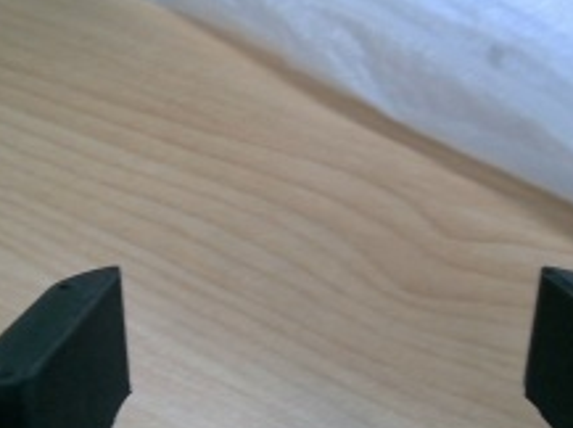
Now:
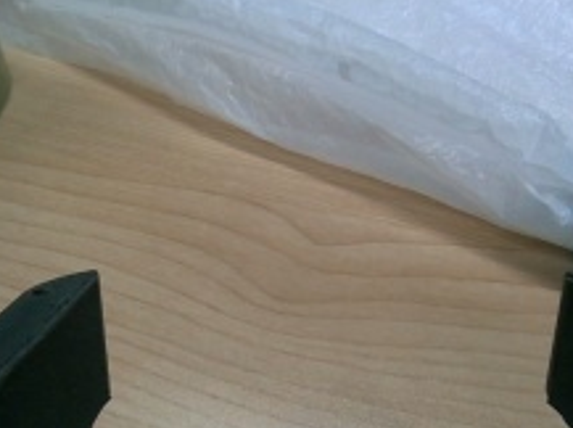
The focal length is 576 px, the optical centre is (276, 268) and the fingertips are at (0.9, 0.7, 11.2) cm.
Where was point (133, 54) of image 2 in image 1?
[253, 9]
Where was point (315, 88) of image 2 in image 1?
[462, 71]
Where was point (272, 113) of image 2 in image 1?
[407, 91]
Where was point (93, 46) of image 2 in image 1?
out of view
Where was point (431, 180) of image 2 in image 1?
out of view
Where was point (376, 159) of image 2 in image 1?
[520, 156]
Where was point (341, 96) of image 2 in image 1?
[493, 83]
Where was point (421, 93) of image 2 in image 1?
out of view
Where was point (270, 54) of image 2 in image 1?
[410, 27]
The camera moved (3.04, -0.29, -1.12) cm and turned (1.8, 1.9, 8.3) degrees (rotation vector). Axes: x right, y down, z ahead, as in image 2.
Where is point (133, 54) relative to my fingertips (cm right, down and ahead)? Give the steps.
Match in image 1: (253, 9)
Lens distortion: small
Without the rotation = (253, 9) rotated by (-1.8, -1.9, -8.3) degrees = (199, 37)
Disparity in x = 199 - 133 = 66 px
Pixels from centre = 199 - 276 = -77 px
Depth = (focal length * move right - pixels from centre * move ahead) / disparity = (576 * 3.04 - (-77) * (-1.12)) / 66 = (1751.04 - 86.24) / 66 = 1664.8 / 66 = 25.2 cm
Right of the camera = (x - centre x) * depth / focal length = (133 - 276) * 25.2 / 576 = -6.3 cm
Down from the camera = (y - centre y) * depth / focal length = (54 - 268) * 25.2 / 576 = -9.4 cm
From the fingertips = (right, down, depth) - fingertips = (-6.3, -9.4, 25.2) - (0.9, 0.7, 11.2) = (-7.2, -10.1, 14.0) cm
Between the fingers? no
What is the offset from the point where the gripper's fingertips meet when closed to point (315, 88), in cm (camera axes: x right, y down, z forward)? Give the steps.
Match in image 1: (462, 71)
Lens distortion: small
Without the rotation = (462, 71) rotated by (-1.8, -1.9, -8.3) degrees = (411, 70)
Disparity in x = 411 - 315 = 96 px
Pixels from centre = 411 - 276 = 135 px
Depth = (focal length * move right - pixels from centre * move ahead) / disparity = (576 * 3.04 - 135 * (-1.12)) / 96 = (1751.04 - (-151.2)) / 96 = 1902.24 / 96 = 19.8 cm
Right of the camera = (x - centre x) * depth / focal length = (315 - 276) * 19.8 / 576 = 1.3 cm
Down from the camera = (y - centre y) * depth / focal length = (88 - 268) * 19.8 / 576 = -6.2 cm
From the fingertips = (right, down, depth) - fingertips = (1.3, -6.2, 19.8) - (0.9, 0.7, 11.2) = (0.4, -6.9, 8.6) cm
Between the fingers? no
